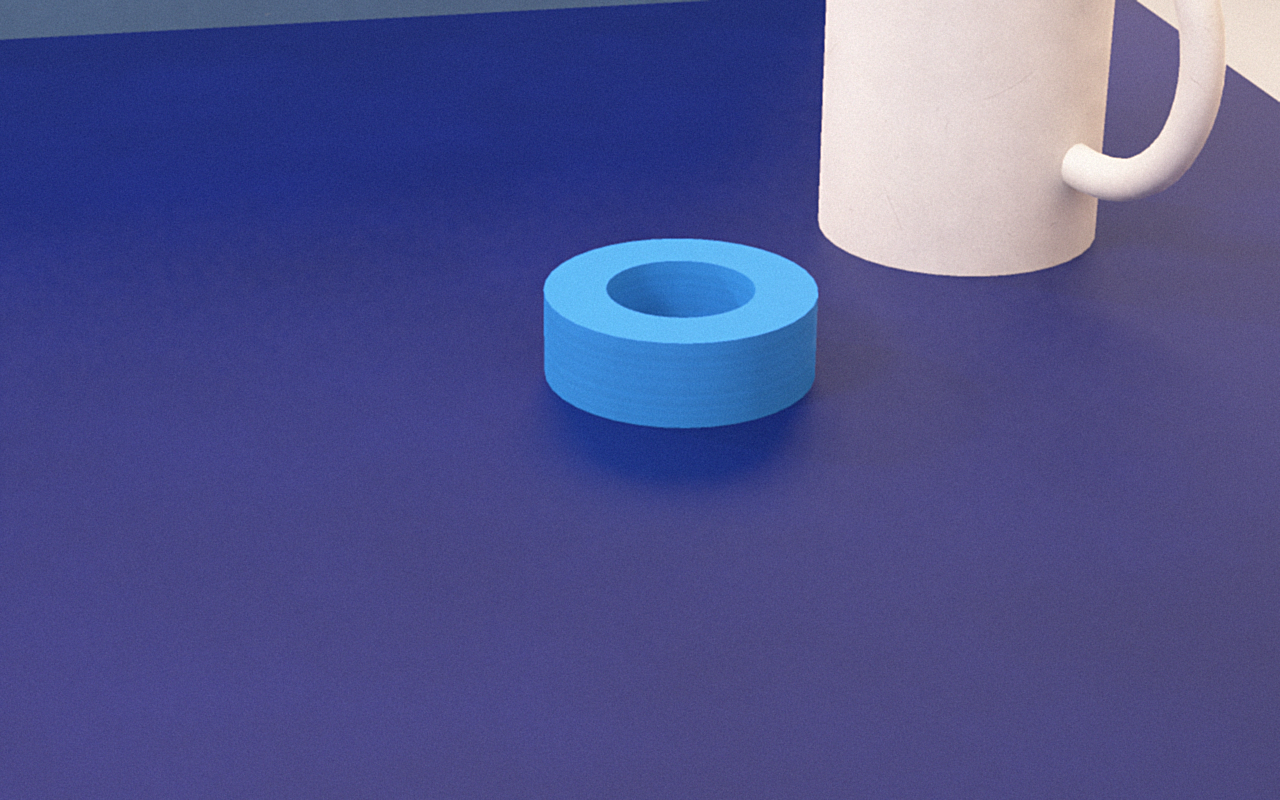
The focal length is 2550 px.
Of the spot at (946, 2) and the spot at (355, 120), the camera is closer to the spot at (946, 2).
Seen from the camera, the spot at (773, 146) lies at a depth of 685 mm.
The depth of the spot at (853, 257) is 612 mm.
Relative to the camera, the spot at (889, 93) sits at a depth of 590 mm.
The spot at (550, 247) sits 617 mm from the camera.
